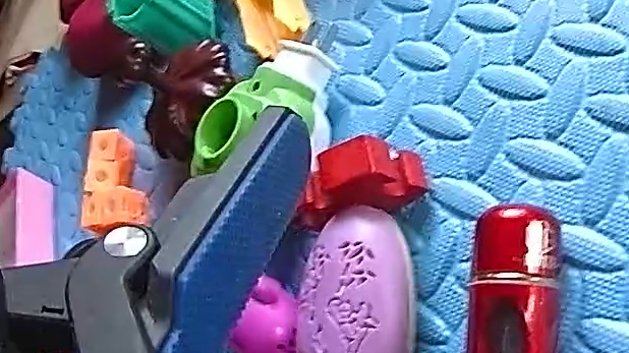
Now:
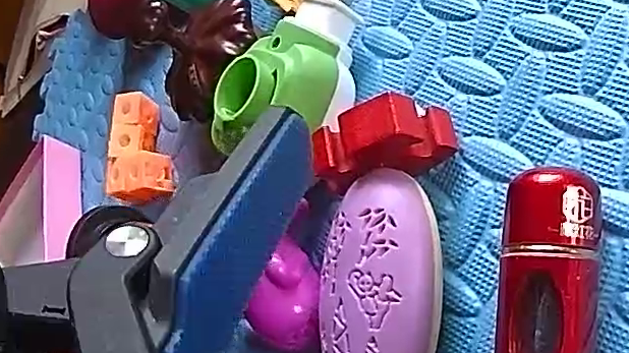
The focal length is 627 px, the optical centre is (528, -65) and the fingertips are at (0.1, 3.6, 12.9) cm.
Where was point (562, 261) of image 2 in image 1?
[527, 288]
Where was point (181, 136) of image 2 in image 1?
[157, 174]
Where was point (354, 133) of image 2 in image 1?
[331, 172]
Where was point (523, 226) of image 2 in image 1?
[491, 257]
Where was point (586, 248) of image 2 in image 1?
[549, 277]
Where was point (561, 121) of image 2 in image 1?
[524, 164]
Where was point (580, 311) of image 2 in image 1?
[544, 335]
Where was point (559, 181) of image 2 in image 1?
[523, 216]
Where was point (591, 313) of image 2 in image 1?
[554, 338]
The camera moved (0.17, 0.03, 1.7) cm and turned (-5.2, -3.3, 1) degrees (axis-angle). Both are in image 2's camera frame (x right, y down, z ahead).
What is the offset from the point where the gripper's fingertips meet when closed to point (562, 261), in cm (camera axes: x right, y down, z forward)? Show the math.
In image 1: (527, 288)
Lens distortion: too large to triangulate
Depth by eye ≈ 14.0 cm
Right of the camera ≈ 0.8 cm
Down from the camera ≈ 8.1 cm
From the fingertips = (right, down, depth) - fingertips = (0.8, 8.1, 14.0) - (0.1, 3.6, 12.9) = (0.7, 4.5, 1.1) cm
Between the fingers? no
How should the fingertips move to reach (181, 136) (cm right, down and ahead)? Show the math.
In image 1: (157, 174)
Lens distortion: too large to triangulate
Depth by eye ≈ 28.4 cm
Right of the camera ≈ -18.4 cm
Down from the camera ≈ 10.7 cm
From the fingertips = (right, down, depth) - fingertips = (-18.4, 10.7, 28.4) - (0.1, 3.6, 12.9) = (-18.5, 7.1, 15.5) cm
Between the fingers? no
